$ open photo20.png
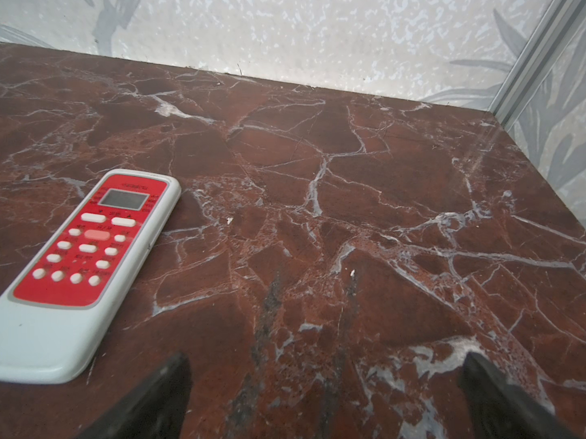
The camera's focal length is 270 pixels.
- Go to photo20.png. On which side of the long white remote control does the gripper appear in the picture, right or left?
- Right
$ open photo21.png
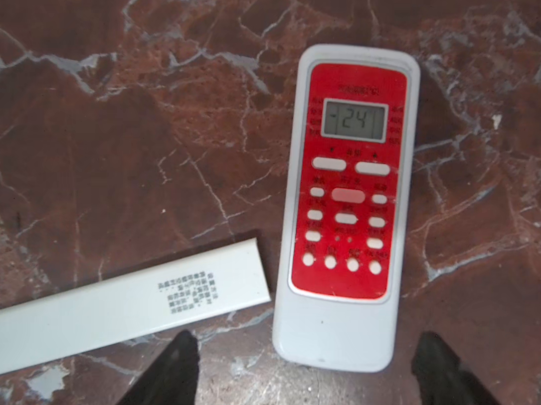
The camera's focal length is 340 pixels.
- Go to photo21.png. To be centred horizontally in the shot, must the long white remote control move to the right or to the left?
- Left
